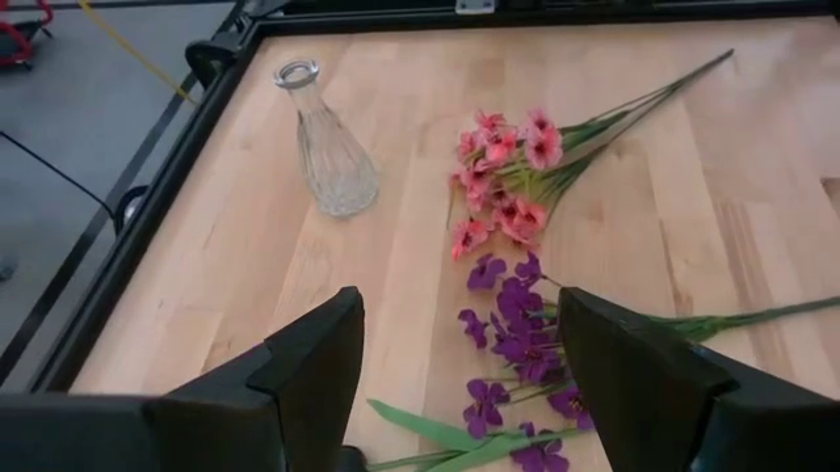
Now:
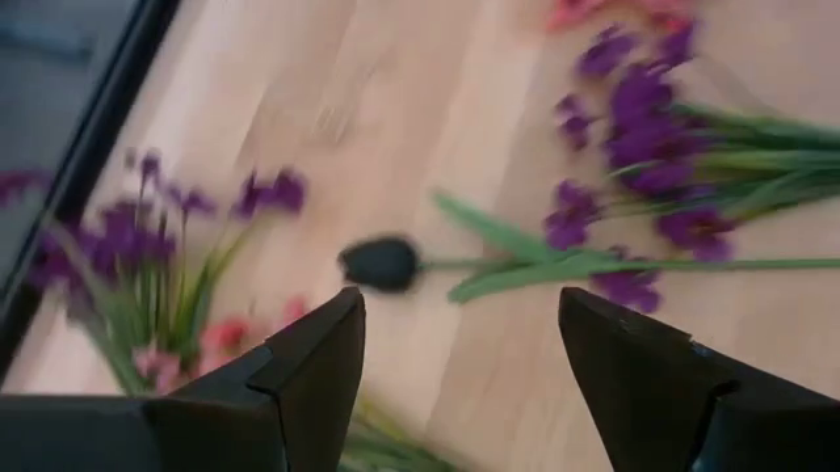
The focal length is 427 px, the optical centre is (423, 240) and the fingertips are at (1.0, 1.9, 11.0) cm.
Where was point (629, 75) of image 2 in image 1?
[505, 289]
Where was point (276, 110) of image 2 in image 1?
[230, 341]
